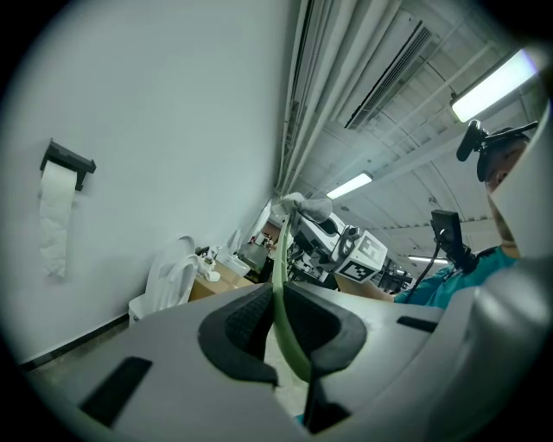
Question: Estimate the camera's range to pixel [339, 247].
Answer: Around 23.7 centimetres.

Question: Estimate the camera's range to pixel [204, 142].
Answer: Around 66.5 centimetres.

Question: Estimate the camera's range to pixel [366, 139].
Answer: Around 133.3 centimetres.

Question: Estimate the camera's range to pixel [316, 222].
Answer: Around 26.0 centimetres.

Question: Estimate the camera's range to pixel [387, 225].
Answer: Around 265.8 centimetres.

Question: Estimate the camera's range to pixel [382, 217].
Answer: Around 251.5 centimetres.

